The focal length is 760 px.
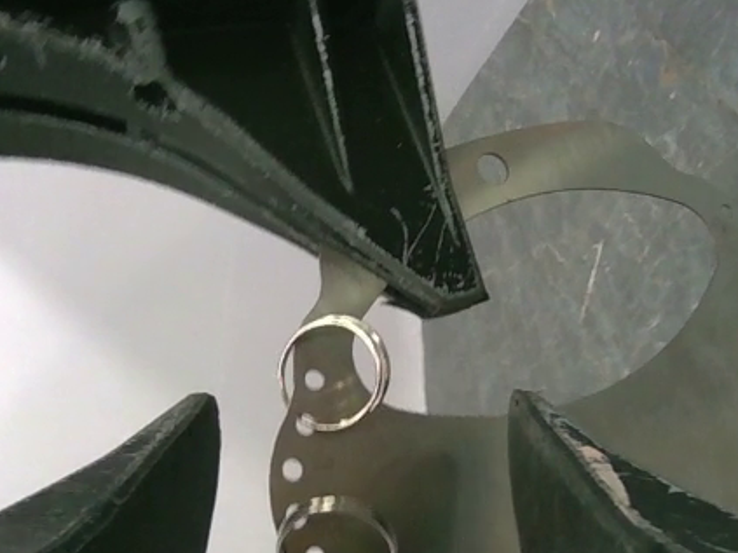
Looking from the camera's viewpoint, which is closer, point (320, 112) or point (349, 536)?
point (349, 536)

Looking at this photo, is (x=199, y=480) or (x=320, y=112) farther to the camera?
(x=320, y=112)

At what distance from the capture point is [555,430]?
4.75 inches

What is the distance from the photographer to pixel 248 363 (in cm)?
85.1

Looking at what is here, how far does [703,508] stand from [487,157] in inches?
4.64

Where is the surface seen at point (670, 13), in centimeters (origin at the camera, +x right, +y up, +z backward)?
(23.4, 20.4, -59.2)

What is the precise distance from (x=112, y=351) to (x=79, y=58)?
0.703m

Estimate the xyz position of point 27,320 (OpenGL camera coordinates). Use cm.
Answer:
(-35.8, -4.6, -78.7)

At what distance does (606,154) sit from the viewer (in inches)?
8.09

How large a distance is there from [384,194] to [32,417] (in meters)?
0.686

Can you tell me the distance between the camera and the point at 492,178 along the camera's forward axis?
191mm

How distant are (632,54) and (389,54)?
0.517 meters

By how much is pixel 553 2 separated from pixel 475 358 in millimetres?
370

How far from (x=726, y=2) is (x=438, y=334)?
1.511 ft

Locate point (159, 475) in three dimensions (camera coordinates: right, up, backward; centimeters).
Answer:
(-2.9, -2.8, -10.4)

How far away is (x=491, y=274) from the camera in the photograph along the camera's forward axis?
2.564 ft

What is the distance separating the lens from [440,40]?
931 mm

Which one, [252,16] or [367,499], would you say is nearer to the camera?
[367,499]

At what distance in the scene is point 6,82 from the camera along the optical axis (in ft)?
0.505

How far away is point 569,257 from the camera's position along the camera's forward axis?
0.653 meters

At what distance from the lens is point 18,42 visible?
0.472 ft

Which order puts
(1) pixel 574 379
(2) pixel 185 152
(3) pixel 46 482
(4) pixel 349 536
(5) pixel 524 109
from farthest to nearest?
(5) pixel 524 109 > (3) pixel 46 482 > (1) pixel 574 379 > (2) pixel 185 152 > (4) pixel 349 536

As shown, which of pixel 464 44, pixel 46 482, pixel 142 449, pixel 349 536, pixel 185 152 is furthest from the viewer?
pixel 464 44
